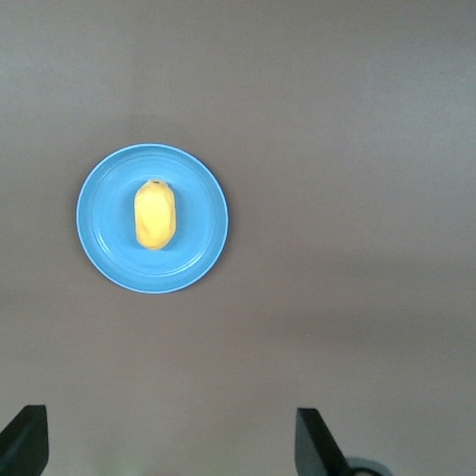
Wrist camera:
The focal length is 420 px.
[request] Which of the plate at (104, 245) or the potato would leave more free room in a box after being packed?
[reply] The potato
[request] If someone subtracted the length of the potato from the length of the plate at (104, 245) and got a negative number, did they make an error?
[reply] Yes
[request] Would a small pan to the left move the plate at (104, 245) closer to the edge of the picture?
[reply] No
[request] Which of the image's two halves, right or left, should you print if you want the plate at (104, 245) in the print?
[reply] Left
